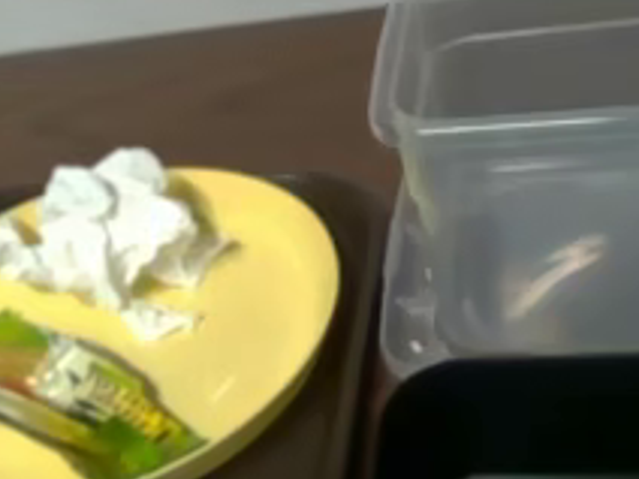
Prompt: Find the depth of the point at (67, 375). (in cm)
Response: 35 cm.

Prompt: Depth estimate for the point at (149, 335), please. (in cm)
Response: 38 cm.

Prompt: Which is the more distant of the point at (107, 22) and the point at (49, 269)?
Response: The point at (107, 22).

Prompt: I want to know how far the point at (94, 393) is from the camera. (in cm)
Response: 34 cm.

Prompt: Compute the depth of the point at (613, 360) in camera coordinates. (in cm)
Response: 28 cm.

